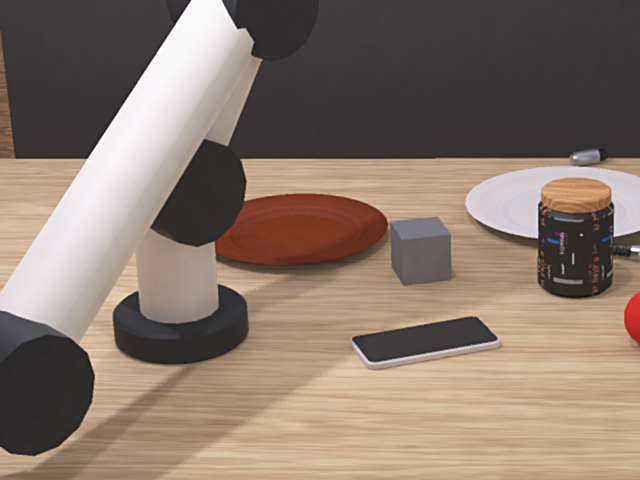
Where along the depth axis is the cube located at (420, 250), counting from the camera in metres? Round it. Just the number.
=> 1.9
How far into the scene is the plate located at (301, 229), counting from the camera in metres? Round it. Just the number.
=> 2.1
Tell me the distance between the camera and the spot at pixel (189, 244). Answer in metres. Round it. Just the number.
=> 1.8
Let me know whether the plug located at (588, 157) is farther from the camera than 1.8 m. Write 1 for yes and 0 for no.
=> 1
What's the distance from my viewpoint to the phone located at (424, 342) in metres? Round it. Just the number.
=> 1.8
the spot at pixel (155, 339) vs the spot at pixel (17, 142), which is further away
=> spot at pixel (17, 142)
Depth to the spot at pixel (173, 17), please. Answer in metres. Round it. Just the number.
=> 1.8
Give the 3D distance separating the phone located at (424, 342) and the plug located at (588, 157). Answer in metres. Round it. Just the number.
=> 0.6
